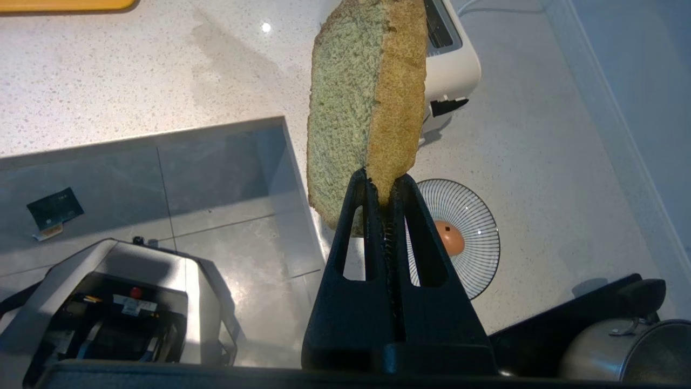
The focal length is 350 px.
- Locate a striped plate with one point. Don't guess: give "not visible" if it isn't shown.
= (475, 238)
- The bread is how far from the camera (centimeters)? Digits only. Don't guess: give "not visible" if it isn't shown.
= 12.9
